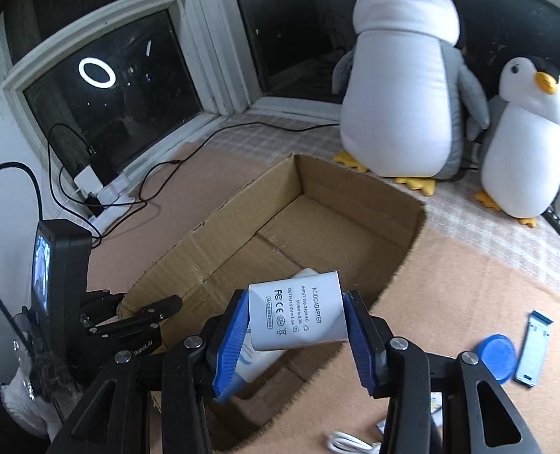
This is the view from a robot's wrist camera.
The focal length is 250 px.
depth of the spot at pixel (269,214) (m): 0.29
the spot at pixel (260,167) behind the spot at pixel (303,214) (depth) (m): 0.09
viewer distance to the spot at pixel (294,273) (m): 0.24
